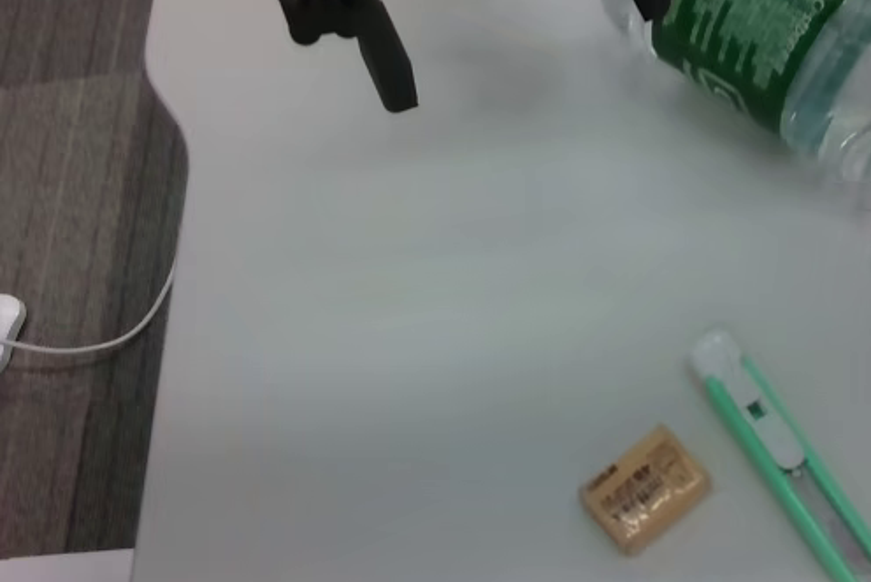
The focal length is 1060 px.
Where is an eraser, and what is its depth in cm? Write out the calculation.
Location: (654, 484)
Edges: (602, 526), (687, 456)
Span in pixels = sqrt((687 - 602)**2 + (526 - 456)**2) = 110 px
Actual span ~ 3.1 cm
Distance from the camera = focal length * actual span / span in pixels = 1060 * 3.1 / 110 = 29.9 cm
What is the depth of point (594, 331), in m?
0.334
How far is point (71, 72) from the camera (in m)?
1.449
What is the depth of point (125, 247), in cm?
132.2
